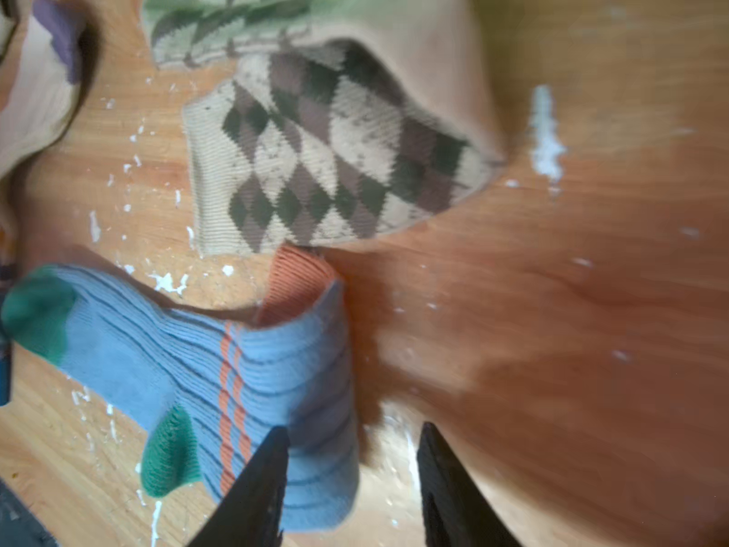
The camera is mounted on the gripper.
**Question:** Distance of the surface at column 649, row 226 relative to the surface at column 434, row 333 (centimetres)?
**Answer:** ~6.9 cm

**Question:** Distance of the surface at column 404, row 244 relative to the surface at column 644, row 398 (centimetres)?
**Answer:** ~8.3 cm

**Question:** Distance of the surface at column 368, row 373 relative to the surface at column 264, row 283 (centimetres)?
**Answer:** ~6.2 cm

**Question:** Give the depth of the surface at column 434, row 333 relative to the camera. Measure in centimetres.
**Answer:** I'd say 11.4 cm.

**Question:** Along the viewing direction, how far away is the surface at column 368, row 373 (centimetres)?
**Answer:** Maybe 12.5 cm.

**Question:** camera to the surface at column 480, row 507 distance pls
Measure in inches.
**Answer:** Close to 2.6 in.

